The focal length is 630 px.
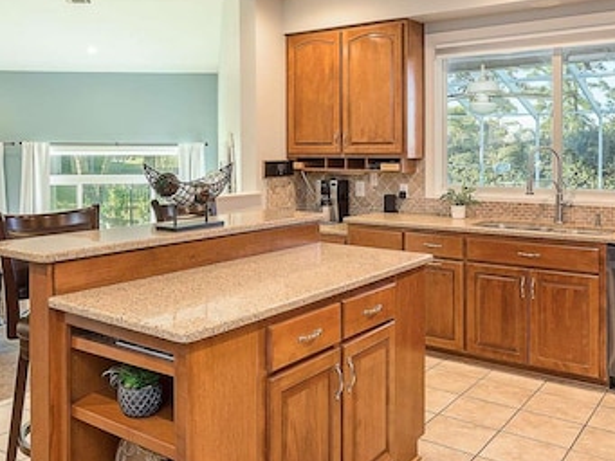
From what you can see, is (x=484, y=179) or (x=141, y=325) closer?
(x=141, y=325)

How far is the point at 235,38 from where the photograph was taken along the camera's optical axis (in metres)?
5.34

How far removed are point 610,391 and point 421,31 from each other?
8.91 ft

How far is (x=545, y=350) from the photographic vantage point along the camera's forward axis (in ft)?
12.7

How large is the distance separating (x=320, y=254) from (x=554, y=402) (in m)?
1.73

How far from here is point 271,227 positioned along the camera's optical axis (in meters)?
2.81

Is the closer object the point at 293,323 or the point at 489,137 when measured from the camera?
the point at 293,323

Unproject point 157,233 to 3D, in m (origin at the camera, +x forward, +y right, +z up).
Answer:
(2.38, -0.58, -0.01)

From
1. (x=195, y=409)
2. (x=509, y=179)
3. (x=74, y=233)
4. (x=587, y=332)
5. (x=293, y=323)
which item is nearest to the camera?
(x=195, y=409)

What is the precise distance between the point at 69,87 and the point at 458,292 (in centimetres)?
666

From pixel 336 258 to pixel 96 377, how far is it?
1.09m

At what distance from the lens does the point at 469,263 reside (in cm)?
406

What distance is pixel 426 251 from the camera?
4.24 metres

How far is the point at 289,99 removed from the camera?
198 inches

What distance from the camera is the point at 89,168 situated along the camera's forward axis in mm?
8747

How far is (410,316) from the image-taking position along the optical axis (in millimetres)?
2674

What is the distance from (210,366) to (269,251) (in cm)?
116

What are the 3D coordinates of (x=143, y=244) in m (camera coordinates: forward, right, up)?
(2.22, -0.59, -0.05)

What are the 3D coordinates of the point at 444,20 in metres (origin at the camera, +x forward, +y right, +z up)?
(4.58, 1.00, 1.54)

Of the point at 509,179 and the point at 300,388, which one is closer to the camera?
the point at 300,388

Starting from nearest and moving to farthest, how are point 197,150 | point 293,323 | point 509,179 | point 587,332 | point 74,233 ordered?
point 293,323
point 74,233
point 587,332
point 509,179
point 197,150

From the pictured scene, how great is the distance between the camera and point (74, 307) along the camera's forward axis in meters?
1.87

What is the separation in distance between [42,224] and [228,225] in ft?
2.48
